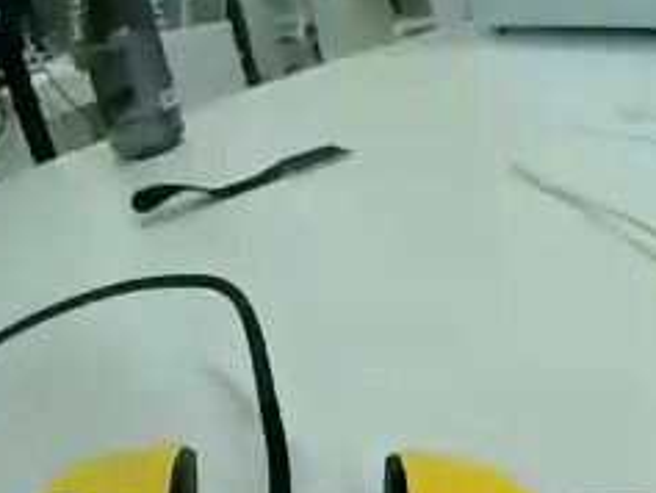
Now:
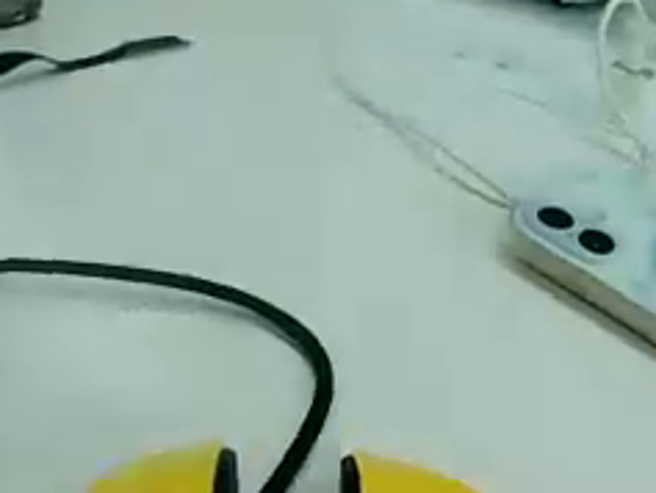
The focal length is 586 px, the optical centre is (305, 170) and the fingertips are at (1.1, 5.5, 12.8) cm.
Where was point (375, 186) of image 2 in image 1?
[592, 294]
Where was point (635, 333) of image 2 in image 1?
out of view
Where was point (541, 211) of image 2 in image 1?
out of view
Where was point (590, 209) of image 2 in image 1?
out of view
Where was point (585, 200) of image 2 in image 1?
out of view
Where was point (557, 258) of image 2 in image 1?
out of view
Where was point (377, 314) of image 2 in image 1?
[630, 438]
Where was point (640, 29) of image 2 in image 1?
out of view
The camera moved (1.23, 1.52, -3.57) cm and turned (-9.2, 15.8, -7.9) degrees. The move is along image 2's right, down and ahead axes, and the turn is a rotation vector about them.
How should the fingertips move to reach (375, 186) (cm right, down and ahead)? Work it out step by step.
Same point in image 1: (592, 294)
Lens distortion: too large to triangulate
Estimated depth ≈ 24.1 cm
Right of the camera = (x - centre x) * depth / focal length = (375 - 305) * 24.1 / 586 = 2.9 cm
Down from the camera = (y - centre y) * depth / focal length = (186 - 170) * 24.1 / 586 = 0.7 cm
From the fingertips = (right, down, depth) - fingertips = (2.9, 0.7, 24.1) - (1.1, 5.5, 12.8) = (1.8, -4.8, 11.3) cm
If I closed now, would that point be between the fingertips? no
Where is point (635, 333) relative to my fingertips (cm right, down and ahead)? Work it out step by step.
Same point in image 1: out of view, so can't triangulate
Estimated depth ≈ 16.1 cm
Right of the camera ≈ 10.6 cm
Down from the camera ≈ 5.2 cm
From the fingertips = (right, down, depth) - fingertips = (10.6, 5.2, 16.1) - (1.1, 5.5, 12.8) = (9.5, -0.3, 3.3) cm
If I closed now, would that point be between the fingertips? no
